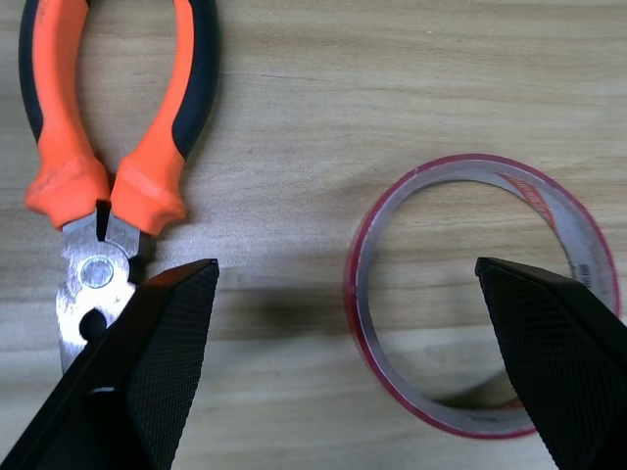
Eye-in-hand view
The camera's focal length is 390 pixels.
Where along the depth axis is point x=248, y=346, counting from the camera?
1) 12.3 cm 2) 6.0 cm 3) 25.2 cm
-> 1) 12.3 cm
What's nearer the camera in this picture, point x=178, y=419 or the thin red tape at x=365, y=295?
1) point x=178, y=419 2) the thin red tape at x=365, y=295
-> 1) point x=178, y=419
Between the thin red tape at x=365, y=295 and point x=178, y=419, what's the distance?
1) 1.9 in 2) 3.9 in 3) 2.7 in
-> 3) 2.7 in
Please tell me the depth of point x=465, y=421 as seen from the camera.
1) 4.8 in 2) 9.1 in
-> 1) 4.8 in
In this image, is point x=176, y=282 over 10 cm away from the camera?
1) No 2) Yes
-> 1) No
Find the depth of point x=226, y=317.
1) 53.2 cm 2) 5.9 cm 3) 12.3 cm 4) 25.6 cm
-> 3) 12.3 cm
